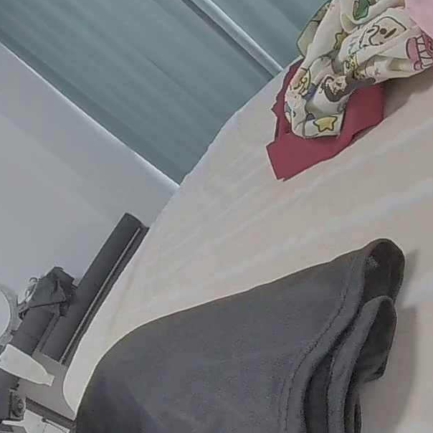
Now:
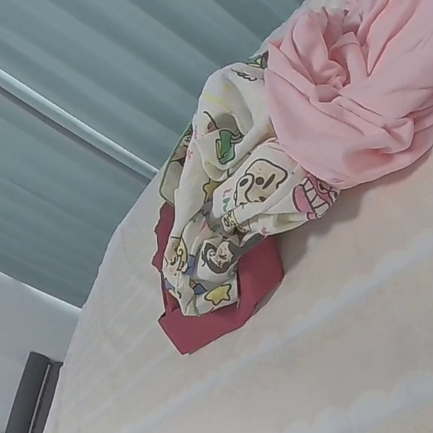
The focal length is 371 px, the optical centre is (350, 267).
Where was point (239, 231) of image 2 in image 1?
[355, 74]
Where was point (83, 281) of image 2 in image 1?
[189, 161]
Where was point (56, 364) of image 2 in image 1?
[144, 228]
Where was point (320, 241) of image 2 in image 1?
[419, 95]
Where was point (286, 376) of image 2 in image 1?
[362, 179]
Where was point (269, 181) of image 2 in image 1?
[390, 33]
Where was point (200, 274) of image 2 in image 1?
[315, 101]
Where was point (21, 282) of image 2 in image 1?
[132, 150]
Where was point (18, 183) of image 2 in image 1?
[151, 58]
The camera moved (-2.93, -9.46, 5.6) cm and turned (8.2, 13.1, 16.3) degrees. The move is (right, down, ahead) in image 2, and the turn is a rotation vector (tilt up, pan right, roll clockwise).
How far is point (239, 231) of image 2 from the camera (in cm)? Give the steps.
In image 1: (355, 74)
Lens distortion: too large to triangulate
Estimated depth ≈ 28.3 cm
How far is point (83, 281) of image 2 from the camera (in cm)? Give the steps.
In image 1: (189, 161)
Lens distortion: too large to triangulate
Estimated depth ≈ 225.3 cm
